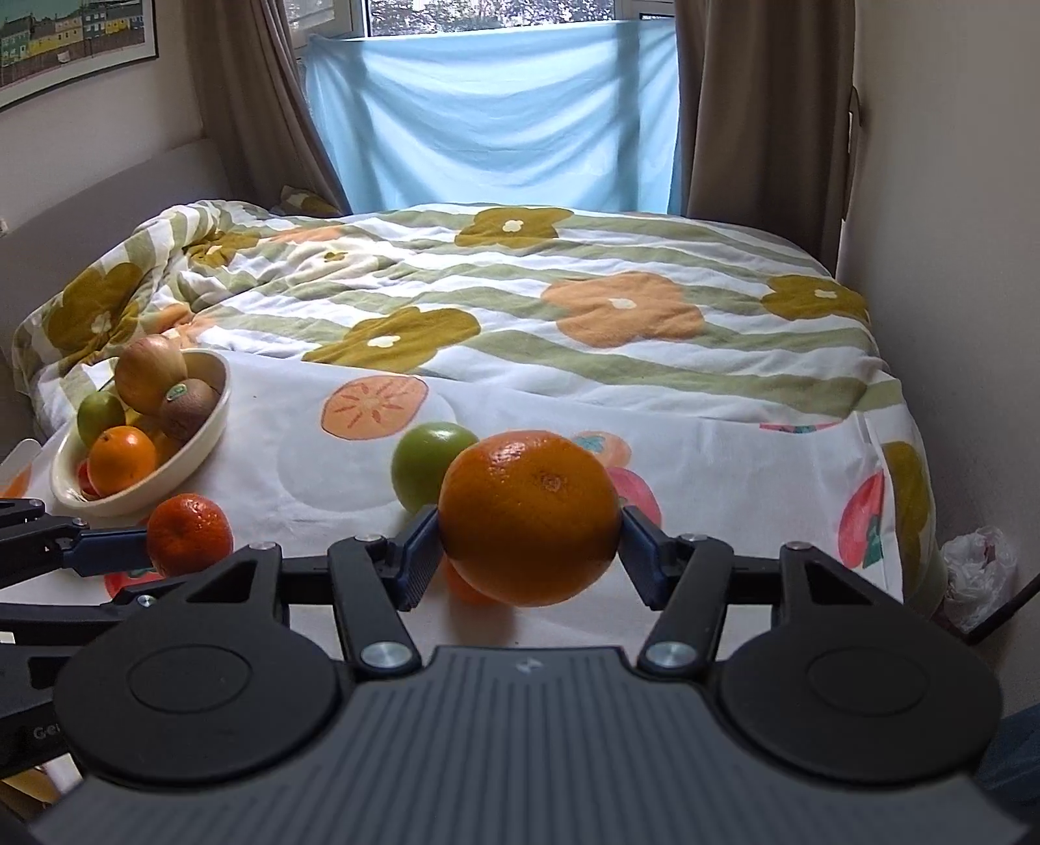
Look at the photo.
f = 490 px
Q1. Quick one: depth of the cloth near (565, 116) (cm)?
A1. Somewhere near 133.1 centimeters.

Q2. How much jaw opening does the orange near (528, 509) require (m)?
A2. My estimate is 0.047 meters.

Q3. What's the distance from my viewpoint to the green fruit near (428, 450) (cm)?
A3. The depth is 24.8 centimeters.

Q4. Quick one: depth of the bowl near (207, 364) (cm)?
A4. Looks like 36.3 centimeters.

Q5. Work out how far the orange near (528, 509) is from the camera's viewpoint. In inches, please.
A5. Depth: 4.6 inches.

